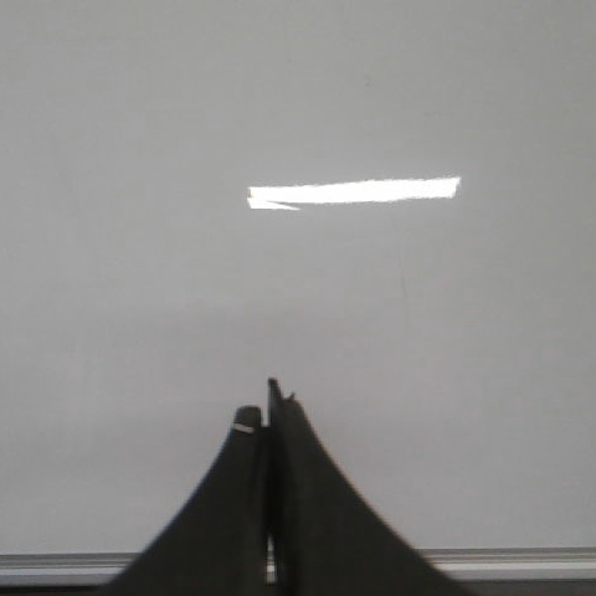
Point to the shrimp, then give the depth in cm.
not in this picture
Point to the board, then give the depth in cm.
(117, 112), 35 cm
